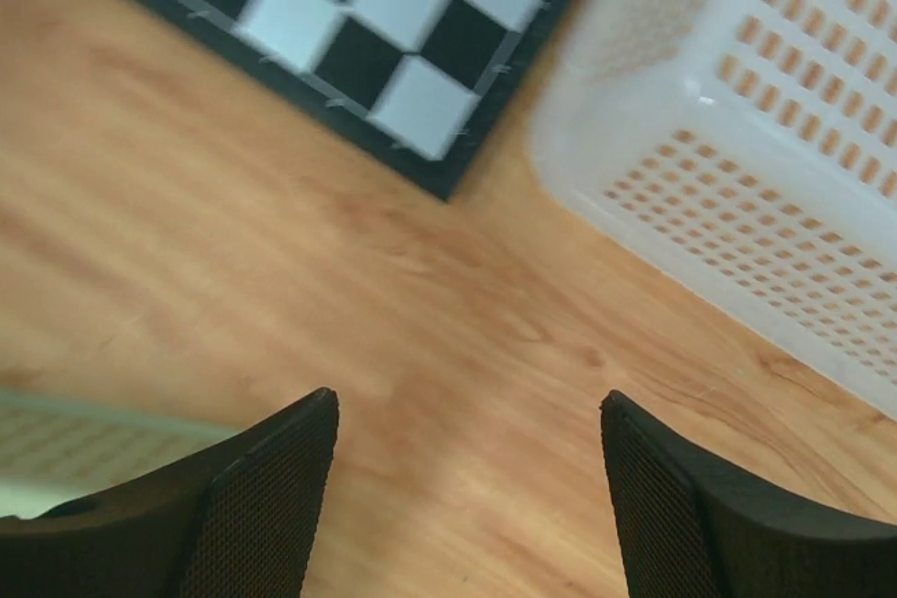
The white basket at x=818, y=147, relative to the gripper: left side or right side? Right.
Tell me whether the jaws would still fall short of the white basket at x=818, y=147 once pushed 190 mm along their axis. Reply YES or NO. NO.
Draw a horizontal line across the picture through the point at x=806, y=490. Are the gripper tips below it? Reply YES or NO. NO.
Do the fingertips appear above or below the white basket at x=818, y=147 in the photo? Below.
